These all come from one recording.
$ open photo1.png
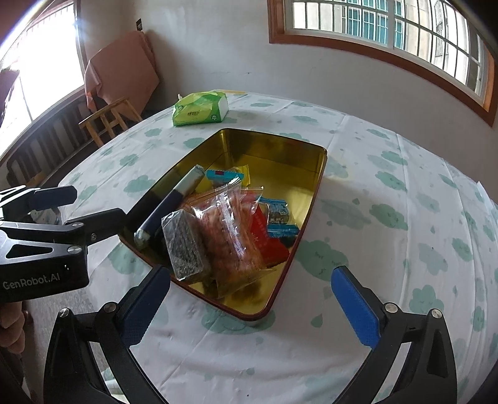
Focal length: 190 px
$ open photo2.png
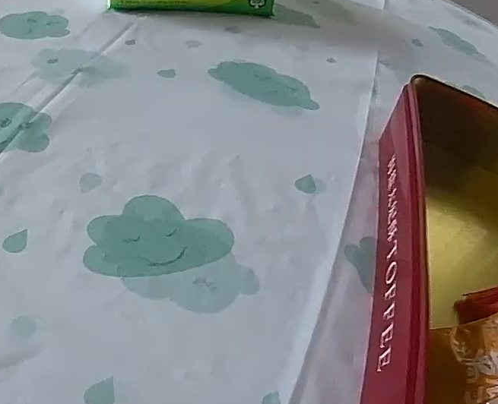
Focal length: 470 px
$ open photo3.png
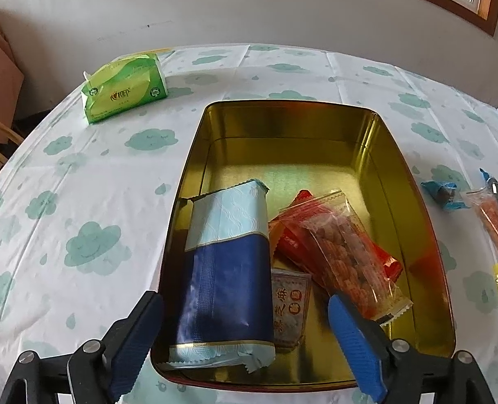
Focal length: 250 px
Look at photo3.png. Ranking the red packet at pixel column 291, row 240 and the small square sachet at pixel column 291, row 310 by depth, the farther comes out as the red packet.
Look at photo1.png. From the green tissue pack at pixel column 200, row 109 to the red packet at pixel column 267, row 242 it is 382 millimetres.
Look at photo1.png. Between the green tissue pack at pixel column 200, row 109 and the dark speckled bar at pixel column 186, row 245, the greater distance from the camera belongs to the green tissue pack.
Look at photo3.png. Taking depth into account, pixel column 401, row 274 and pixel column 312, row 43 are 1153 millimetres apart.
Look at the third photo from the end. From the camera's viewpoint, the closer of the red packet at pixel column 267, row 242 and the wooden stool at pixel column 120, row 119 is the red packet.
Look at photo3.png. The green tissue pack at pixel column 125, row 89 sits 314 millimetres from the camera.
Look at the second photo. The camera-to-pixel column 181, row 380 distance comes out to 169 millimetres.
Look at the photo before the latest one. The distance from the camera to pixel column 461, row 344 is 173 millimetres.
